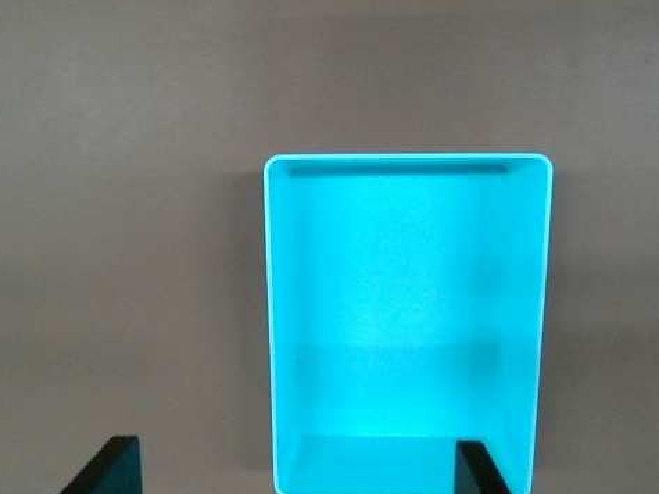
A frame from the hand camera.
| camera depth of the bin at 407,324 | 56.7 cm |
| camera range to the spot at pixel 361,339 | 57.2 cm |
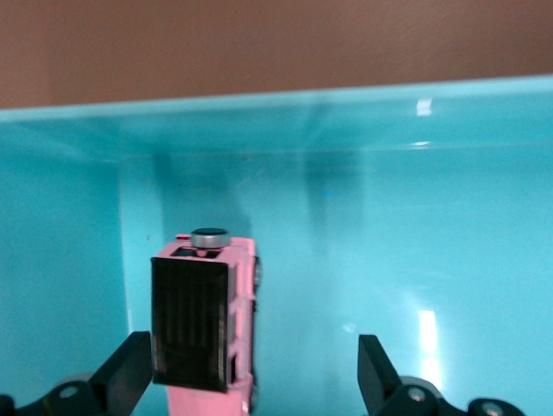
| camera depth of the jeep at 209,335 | 17.3 cm |
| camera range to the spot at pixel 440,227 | 20.2 cm |
